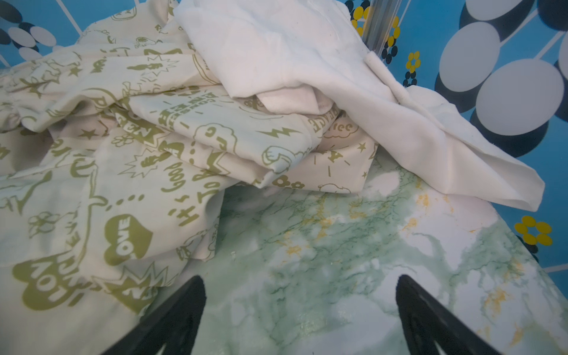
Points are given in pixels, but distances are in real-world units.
Question: Checking: how far is the spot at [152, 85] from the spot at [510, 310]? A rough figure will do.
Answer: 331 mm

Question: Estimate how far from the lens the spot at [338, 49] is. A rough figure will do.
Answer: 189 mm

Question: Hey, which is nearer the camera, the spot at [253, 342] or the spot at [346, 207]?
Answer: the spot at [253, 342]

Question: Which is nearer in depth, the spot at [126, 294] or the spot at [288, 237]?
Answer: the spot at [126, 294]

Question: How far is the spot at [510, 310] from where the picture was taken? A rough figure will do.
Answer: 161 mm

Question: Compute the depth of the spot at [152, 85] in camera coordinates. A rough figure will do.
Answer: 151 mm

Question: How far is it from the spot at [126, 294] over to the spot at [288, 237]? A rough figure will do.
Answer: 112 mm

Question: So how far is the spot at [253, 342] from the spot at [338, 49]? A rough figure will do.
Answer: 238 mm

